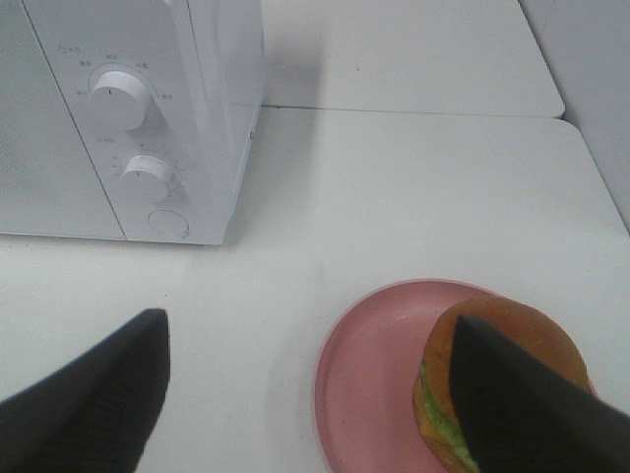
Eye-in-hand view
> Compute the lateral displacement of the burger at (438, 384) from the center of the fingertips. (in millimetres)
right: 81 millimetres
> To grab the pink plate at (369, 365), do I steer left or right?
right
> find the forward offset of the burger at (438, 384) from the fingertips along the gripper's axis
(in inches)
approximately 6.0 inches
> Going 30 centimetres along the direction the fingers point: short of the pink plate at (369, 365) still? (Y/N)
N
